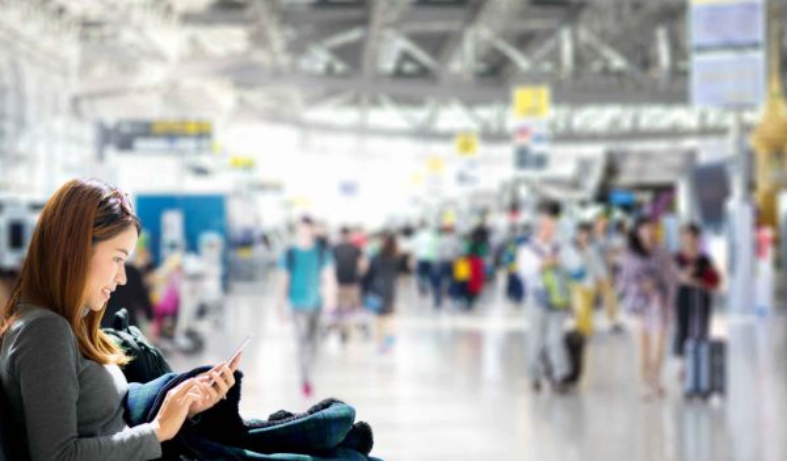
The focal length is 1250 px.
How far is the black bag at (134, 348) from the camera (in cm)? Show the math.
Edges: (117, 311), (152, 381)
Real size ≈ 17.3 cm
Size in the image = √((152 - 117)² + (381 - 311)²) = 78 px
Distance from the camera = focal length × real size / size in the image = 1250 × 17.3 / 78 = 277.2 cm
